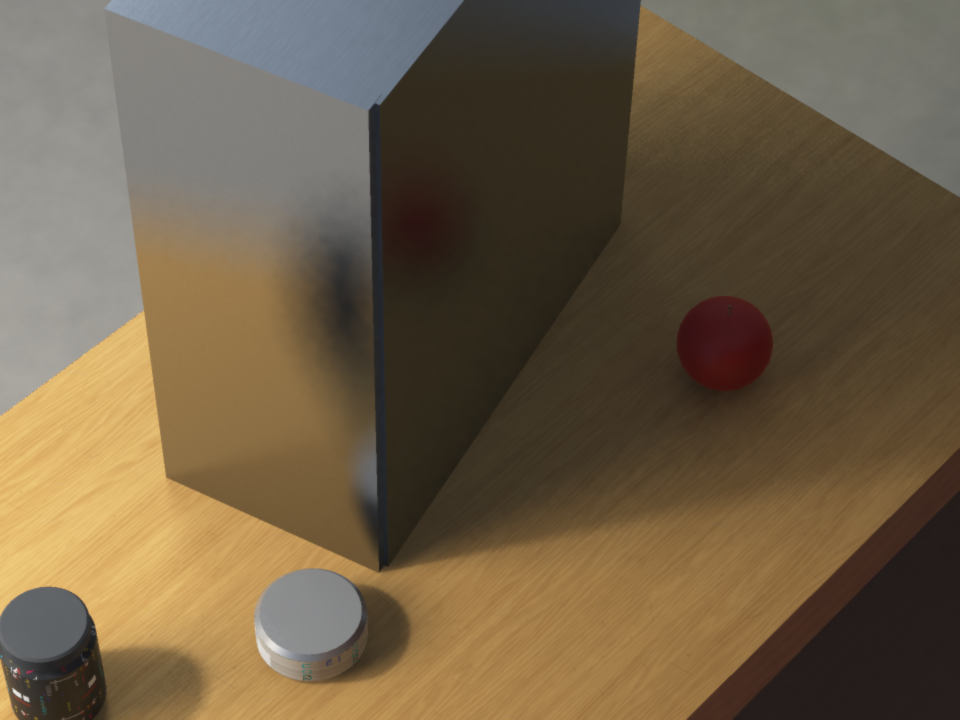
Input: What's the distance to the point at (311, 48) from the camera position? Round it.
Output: 1.5 metres
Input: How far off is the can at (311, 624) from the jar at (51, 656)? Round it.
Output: 0.2 metres
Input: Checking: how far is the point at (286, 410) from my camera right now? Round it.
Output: 1.8 metres
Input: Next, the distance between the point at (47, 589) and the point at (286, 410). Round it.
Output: 0.2 metres
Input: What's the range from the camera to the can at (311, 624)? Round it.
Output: 1.8 metres
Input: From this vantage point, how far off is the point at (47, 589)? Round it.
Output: 1.8 metres
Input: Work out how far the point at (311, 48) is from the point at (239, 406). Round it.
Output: 0.4 metres
